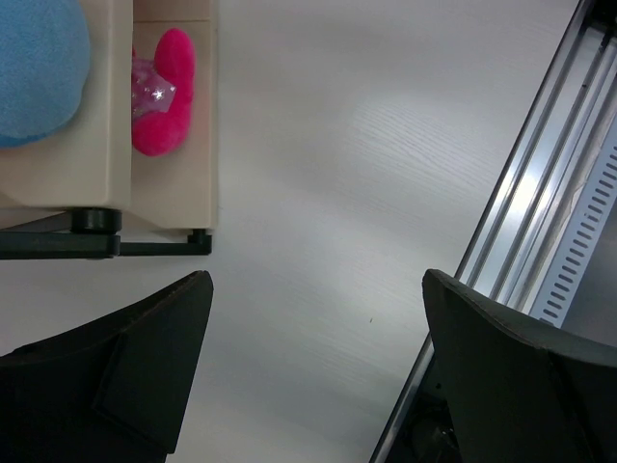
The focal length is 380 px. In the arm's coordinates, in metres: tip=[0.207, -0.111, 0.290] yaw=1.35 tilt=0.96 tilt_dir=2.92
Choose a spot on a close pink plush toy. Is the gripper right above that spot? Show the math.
Close pink plush toy: at (164, 79)
Spot straight below the gripper: (321, 270)
Offset right in the picture ≈ -0.143 m
Offset up in the picture ≈ 0.178 m
Picture right, in the arm's axes = (cos(yaw), sin(yaw)) = (cos(1.35), sin(1.35)) = (0.219, 0.976)
Picture up, in the arm's axes = (-sin(yaw), cos(yaw)) = (-0.976, 0.219)
Move = offset right × picture right + offset up × picture up = -0.143 × (0.219, 0.976) + 0.178 × (-0.976, 0.219) = (-0.205, -0.101) m
Goal = tip + move = (0.207, -0.111) + (-0.205, -0.101) = (0.002, -0.212) m
Length of the move = √((-0.205)² + (-0.101)²) = 0.229 m
Lined up (within 0.02 m)? 0.229 ≥ 0.02, so no
